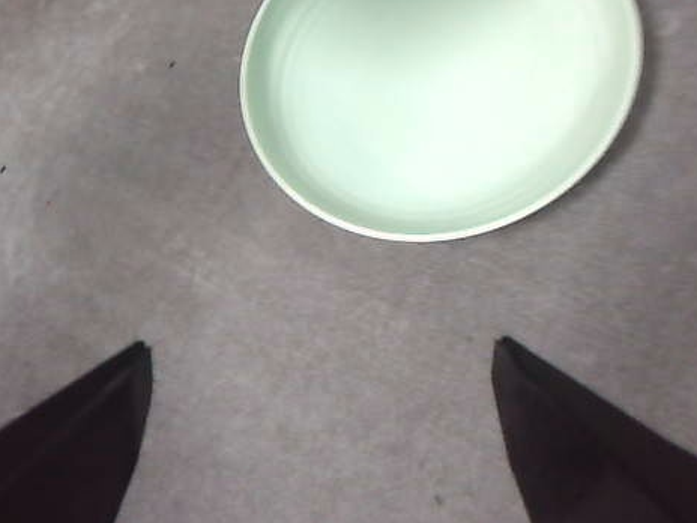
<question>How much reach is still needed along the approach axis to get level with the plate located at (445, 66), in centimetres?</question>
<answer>26.2 cm</answer>
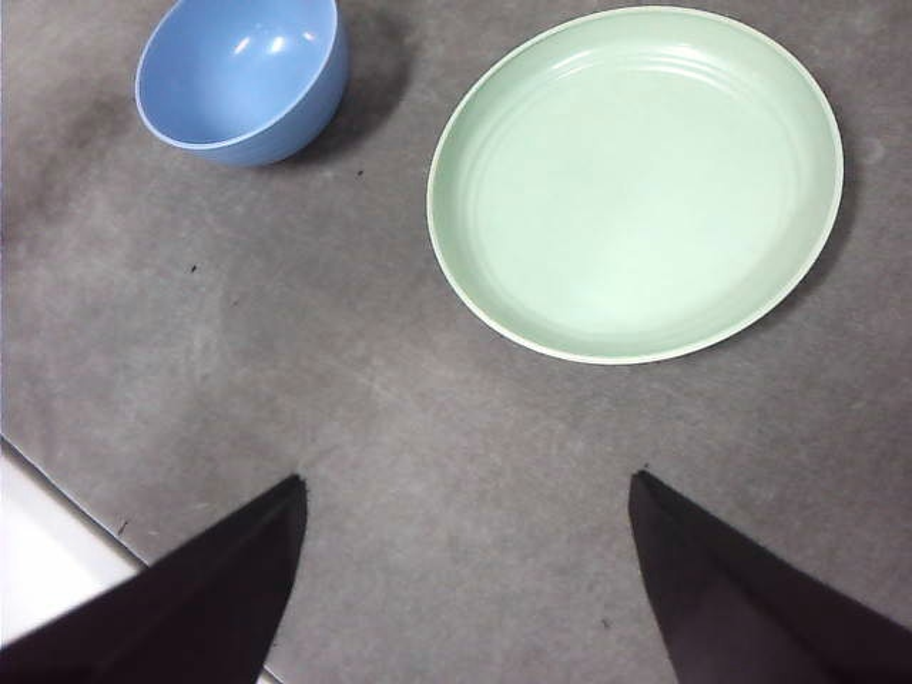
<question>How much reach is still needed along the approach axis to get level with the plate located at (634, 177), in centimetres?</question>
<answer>24.6 cm</answer>
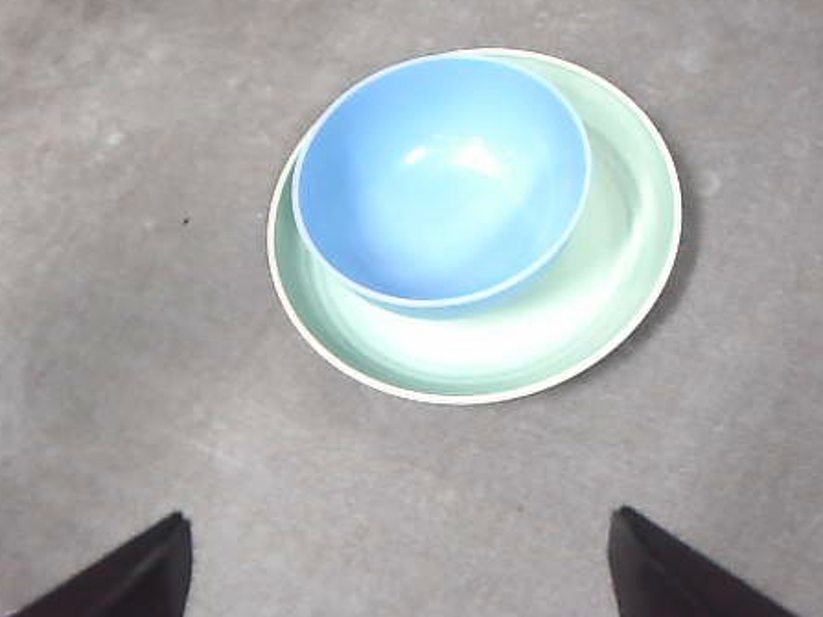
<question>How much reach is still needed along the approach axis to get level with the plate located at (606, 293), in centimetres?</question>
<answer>27.3 cm</answer>
